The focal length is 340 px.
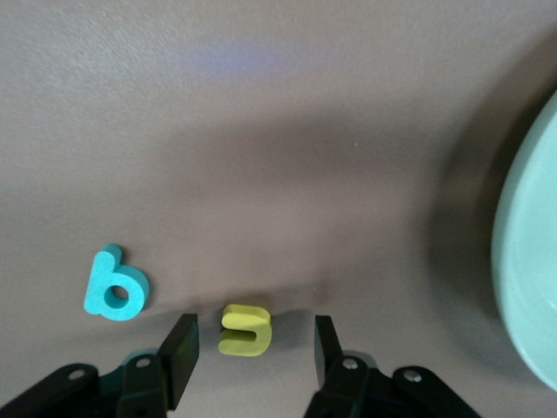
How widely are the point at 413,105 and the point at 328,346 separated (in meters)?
0.102

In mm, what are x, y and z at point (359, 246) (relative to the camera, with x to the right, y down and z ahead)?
(36, 16, 155)

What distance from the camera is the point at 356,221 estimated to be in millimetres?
151

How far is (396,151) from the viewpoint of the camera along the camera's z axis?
5.62 inches

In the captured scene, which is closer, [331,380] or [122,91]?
[331,380]

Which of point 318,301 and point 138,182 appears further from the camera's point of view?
point 318,301

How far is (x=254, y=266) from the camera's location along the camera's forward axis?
155mm

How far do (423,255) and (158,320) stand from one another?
0.129 meters

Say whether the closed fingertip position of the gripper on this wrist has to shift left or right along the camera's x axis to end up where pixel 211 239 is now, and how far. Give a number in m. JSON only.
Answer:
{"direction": "left", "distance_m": 0.020}

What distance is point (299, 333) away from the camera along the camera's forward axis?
167 millimetres

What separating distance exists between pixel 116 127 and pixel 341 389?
12.5 cm

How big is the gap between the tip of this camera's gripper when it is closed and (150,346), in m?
0.054

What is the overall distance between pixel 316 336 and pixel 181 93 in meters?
0.116

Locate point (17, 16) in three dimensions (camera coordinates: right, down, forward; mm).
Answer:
(-95, -70, 121)

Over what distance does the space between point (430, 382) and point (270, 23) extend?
0.443 feet

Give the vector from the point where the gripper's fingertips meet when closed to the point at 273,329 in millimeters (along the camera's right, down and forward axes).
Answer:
(7, -1, 2)

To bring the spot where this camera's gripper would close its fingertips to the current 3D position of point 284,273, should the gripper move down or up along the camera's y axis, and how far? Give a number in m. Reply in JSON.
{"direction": "up", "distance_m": 0.031}

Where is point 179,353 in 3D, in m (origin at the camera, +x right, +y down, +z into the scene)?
(-0.039, 0.055, 0.129)

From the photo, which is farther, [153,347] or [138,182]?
[153,347]

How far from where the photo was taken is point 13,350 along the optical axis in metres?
0.161

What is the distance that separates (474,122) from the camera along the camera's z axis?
0.460ft

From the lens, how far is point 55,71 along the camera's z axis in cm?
12.7

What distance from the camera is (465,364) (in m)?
0.177

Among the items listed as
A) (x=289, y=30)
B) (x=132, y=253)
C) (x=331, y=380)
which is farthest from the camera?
(x=132, y=253)

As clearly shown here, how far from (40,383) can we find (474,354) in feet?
0.630

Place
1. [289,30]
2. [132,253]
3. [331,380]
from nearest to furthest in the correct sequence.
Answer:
[331,380] < [289,30] < [132,253]

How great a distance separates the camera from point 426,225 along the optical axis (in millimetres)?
153
